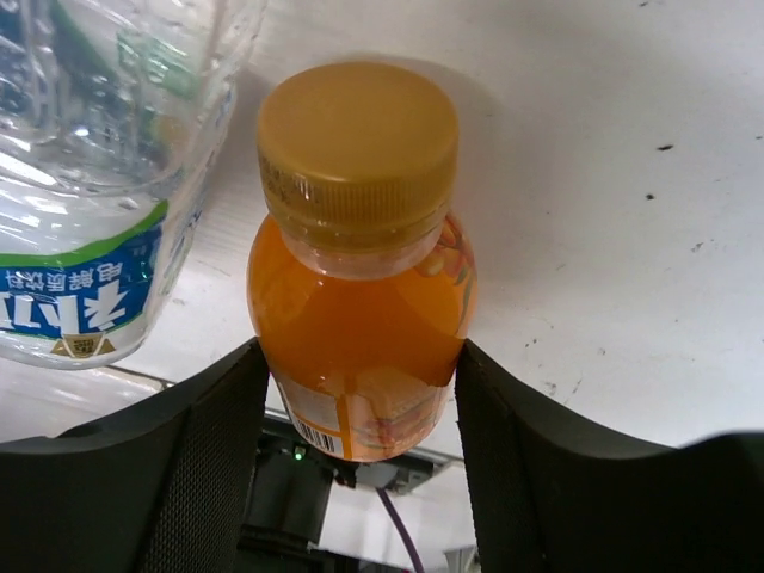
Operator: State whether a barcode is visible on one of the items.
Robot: Yes, one is visible.
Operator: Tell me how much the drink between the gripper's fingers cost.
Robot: Can't tell from the photo.
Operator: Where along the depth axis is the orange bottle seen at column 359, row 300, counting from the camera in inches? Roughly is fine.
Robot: around 4 inches
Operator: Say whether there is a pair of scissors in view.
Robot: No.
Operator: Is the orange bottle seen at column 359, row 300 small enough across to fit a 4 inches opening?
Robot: yes
